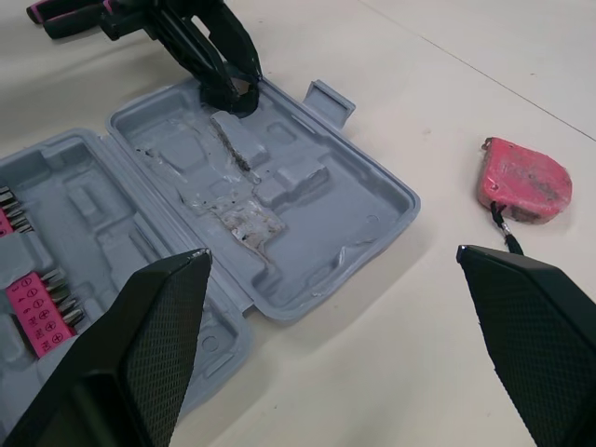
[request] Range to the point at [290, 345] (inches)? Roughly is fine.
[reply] Somewhere near 7 in.
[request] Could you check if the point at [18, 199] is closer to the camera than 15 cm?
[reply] No
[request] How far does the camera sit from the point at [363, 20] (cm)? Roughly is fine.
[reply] That's 39 cm.
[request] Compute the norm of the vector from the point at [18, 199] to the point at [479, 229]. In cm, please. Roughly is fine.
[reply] Estimated: 29 cm.
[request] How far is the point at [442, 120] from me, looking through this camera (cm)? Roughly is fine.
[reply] Approximately 30 cm.
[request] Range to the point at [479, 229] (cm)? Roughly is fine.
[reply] I'd say 24 cm.
